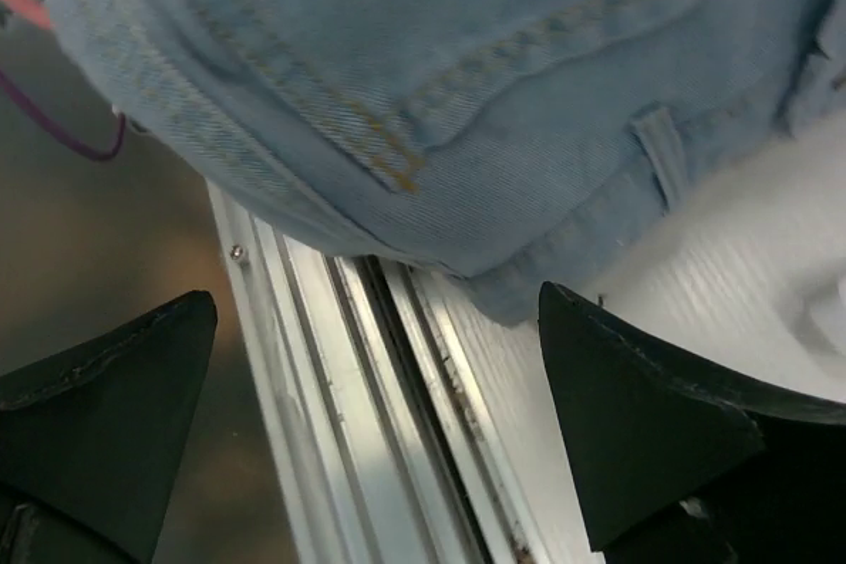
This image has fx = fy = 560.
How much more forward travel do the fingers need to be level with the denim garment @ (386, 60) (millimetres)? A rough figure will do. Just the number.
42
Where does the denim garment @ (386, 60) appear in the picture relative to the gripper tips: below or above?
above
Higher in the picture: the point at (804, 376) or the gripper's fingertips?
the gripper's fingertips
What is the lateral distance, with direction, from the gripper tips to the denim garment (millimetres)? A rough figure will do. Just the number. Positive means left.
-3
